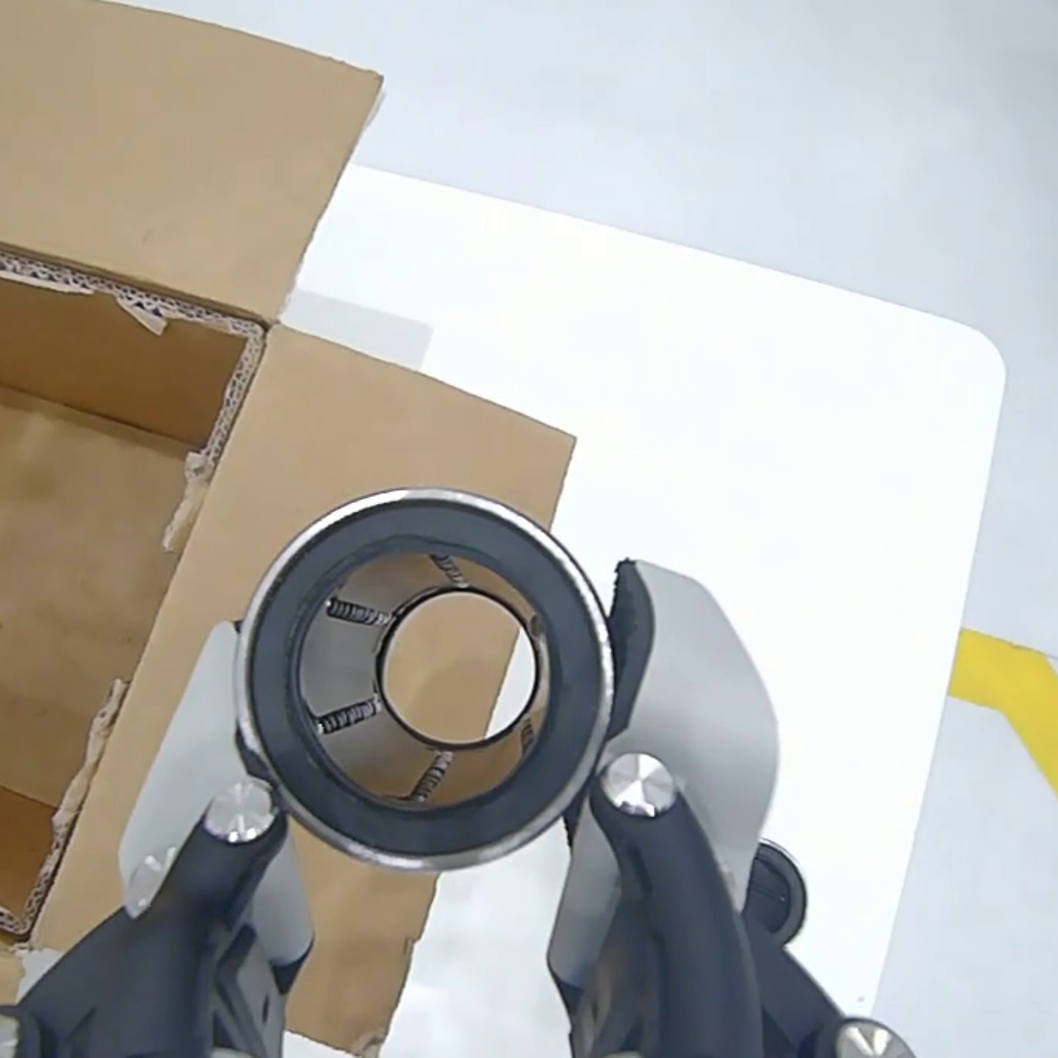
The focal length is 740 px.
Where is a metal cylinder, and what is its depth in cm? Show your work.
Location: (396, 789)
Endpoints: (425, 491), (425, 870)
Apparent size = 870 - 491 = 379 px
Actual size ~ 4.9 cm
Depth = focal length * actual size / apparent size = 740 * 4.9 / 379 = 9.6 cm
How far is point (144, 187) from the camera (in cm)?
28.2
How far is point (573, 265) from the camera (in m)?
0.443
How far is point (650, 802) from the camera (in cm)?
8.6
